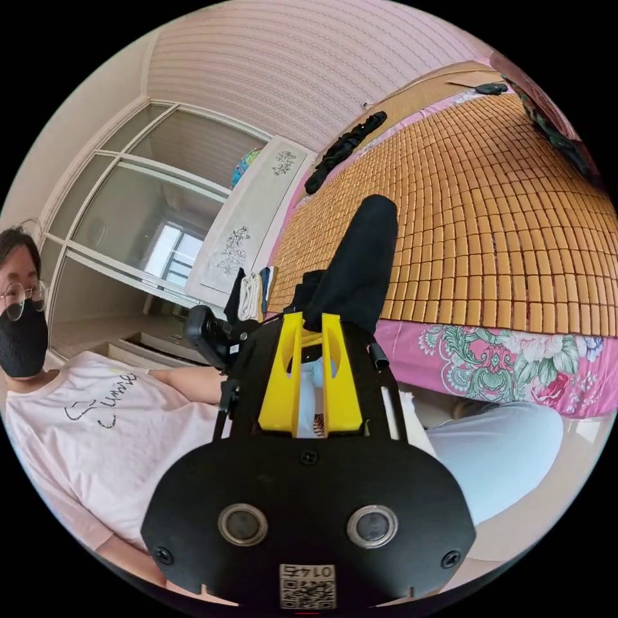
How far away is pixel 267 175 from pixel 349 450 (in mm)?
1746

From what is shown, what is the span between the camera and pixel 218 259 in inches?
44.23

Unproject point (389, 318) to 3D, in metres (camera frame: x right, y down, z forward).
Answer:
(0.144, 0.004, 0.311)

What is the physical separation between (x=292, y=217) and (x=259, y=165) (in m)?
0.666

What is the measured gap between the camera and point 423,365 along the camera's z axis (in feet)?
0.788

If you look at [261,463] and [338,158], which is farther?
[338,158]

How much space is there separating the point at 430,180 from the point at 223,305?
1.245 metres

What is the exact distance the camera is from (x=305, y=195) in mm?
1128

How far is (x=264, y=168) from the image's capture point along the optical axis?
121.4cm

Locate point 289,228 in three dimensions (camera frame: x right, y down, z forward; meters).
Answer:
(-0.141, -0.593, 1.133)

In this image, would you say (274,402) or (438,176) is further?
(438,176)

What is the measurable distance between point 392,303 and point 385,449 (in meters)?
0.306

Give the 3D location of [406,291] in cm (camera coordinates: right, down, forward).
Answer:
(17.3, -4.5, 29.7)

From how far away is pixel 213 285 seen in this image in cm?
111.6

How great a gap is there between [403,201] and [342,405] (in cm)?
48.1

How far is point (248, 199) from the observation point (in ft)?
3.885

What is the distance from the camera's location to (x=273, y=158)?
1.240 m

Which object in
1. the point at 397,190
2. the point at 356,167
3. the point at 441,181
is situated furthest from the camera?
the point at 356,167

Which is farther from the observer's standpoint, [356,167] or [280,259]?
[280,259]

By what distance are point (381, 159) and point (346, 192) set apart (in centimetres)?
19.4

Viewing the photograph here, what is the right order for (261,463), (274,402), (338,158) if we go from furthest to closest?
(338,158) > (274,402) > (261,463)

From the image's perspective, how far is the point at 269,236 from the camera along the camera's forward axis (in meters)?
1.267

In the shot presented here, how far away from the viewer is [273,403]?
0.213ft
